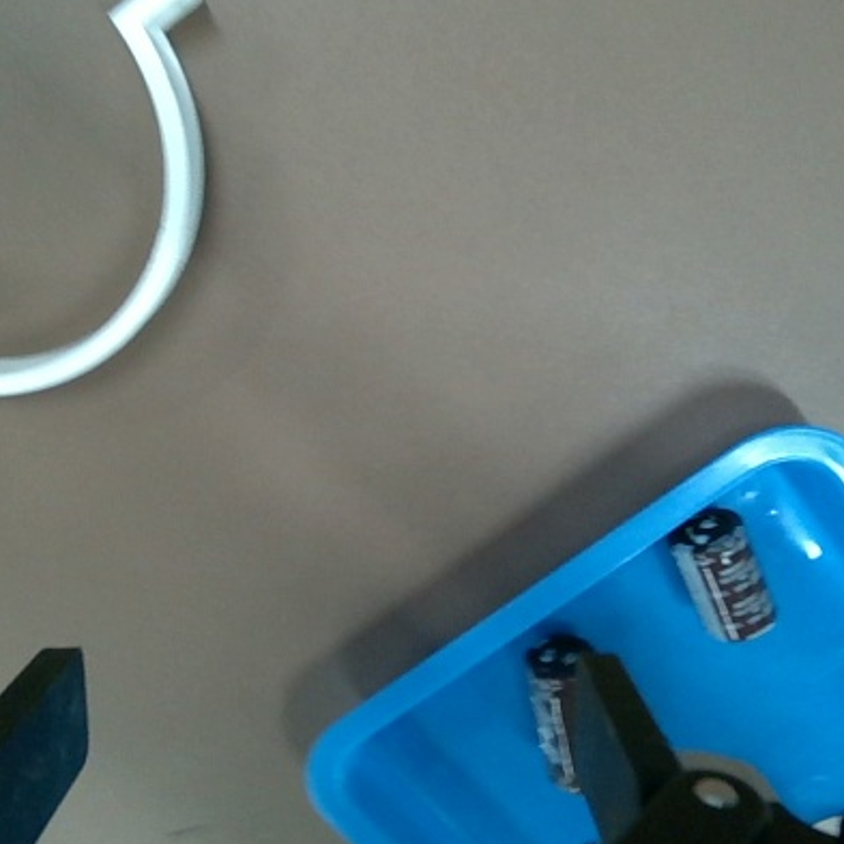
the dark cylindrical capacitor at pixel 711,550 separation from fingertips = 210 millimeters
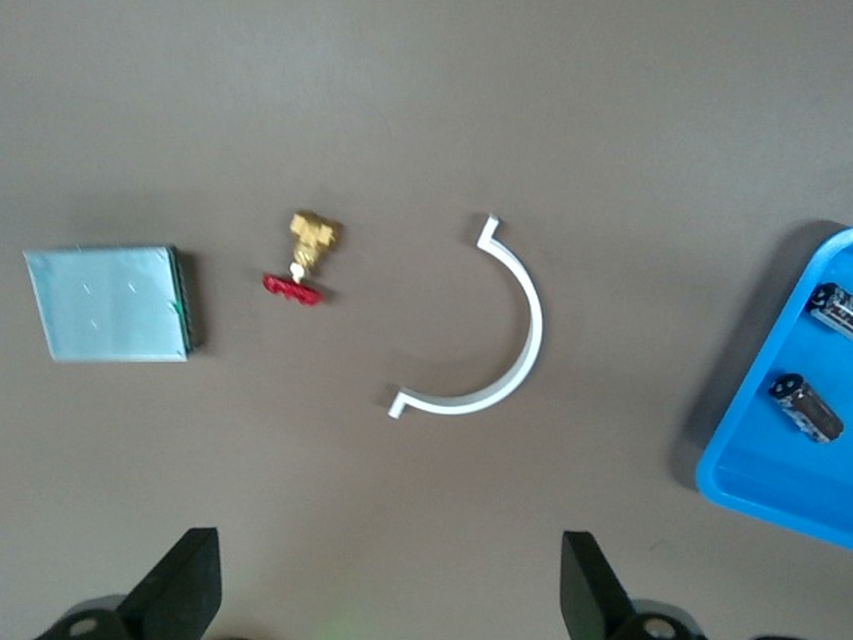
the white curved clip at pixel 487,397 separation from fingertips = 358 millimeters
